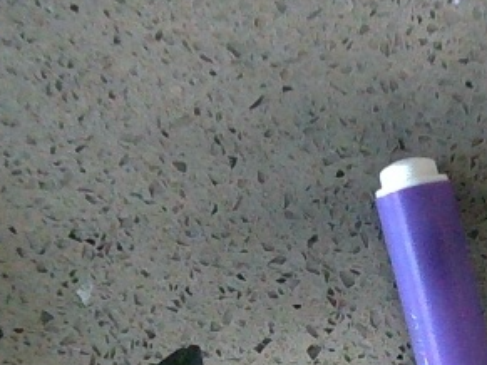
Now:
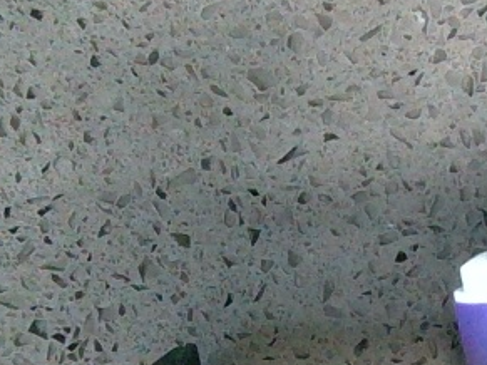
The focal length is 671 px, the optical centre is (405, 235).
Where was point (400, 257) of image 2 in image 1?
[338, 174]
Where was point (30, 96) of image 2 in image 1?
[64, 67]
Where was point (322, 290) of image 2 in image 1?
[281, 201]
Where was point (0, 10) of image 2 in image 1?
[42, 6]
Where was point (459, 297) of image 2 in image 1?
[377, 194]
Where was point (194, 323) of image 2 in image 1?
[186, 230]
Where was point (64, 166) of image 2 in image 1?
[89, 117]
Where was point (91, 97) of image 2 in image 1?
[109, 67]
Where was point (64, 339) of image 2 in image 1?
[88, 245]
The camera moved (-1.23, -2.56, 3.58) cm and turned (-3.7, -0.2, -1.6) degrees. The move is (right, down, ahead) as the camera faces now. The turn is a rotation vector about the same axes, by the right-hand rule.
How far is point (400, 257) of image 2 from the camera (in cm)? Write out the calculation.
In image 1: (338, 174)
Lens distortion: small
Without the rotation = (338, 174) rotated by (3.7, 0.2, 1.6) degrees = (342, 128)
Disparity in y = 128 - 257 = -129 px
Pixels from centre = 128 - 235 = -107 px
Depth = (focal length * move down - pixels from centre * move ahead) / disparity = (671 * (-2.56) - (-107) * 3.58) / (-129) = (-1717.76 - (-383.06)) / (-129) = -1334.7 / (-129) = 10.3 cm
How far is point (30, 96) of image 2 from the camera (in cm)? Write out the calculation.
In image 1: (64, 67)
Lens distortion: small
Without the rotation = (64, 67) rotated by (3.7, 0.2, 1.6) degrees = (66, 11)
Disparity in y = 11 - 96 = -85 px
Pixels from centre = 11 - 235 = -224 px
Depth = (focal length * move down - pixels from centre * move ahead) / disparity = (671 * (-2.56) - (-224) * 3.58) / (-85) = (-1717.76 - (-801.92)) / (-85) = -915.84 / (-85) = 10.8 cm
